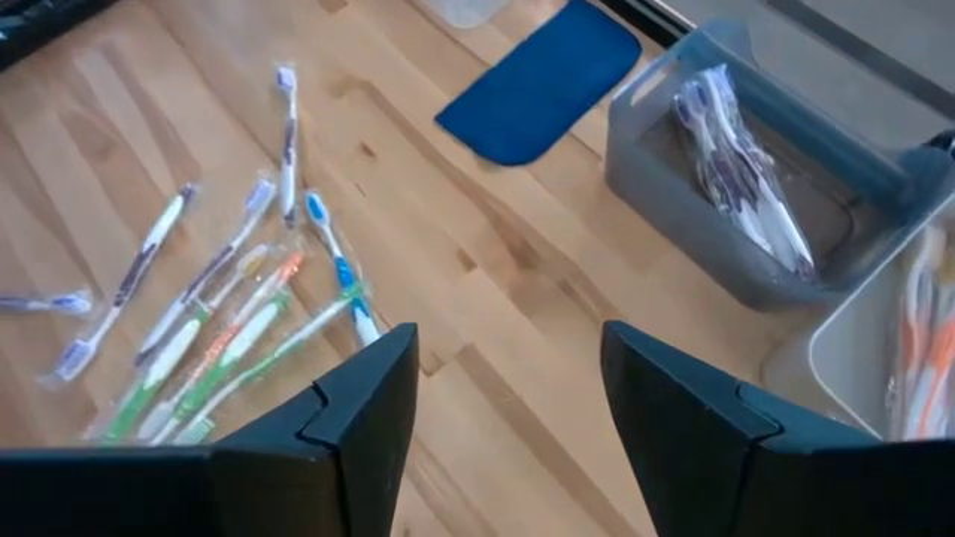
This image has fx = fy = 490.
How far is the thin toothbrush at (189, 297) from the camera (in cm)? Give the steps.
True size: about 18.3 cm
Endpoints: (141, 365), (270, 184)
Size in pixels = sqrt((270 - 141)^2 + (365 - 184)^2) = 222 px
Distance = focal length * true size / size in pixels = 490 * 18.3 / 222 = 40.4 cm
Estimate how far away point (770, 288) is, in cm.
33.1
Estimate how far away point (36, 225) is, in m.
0.45
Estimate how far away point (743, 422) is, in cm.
6.4
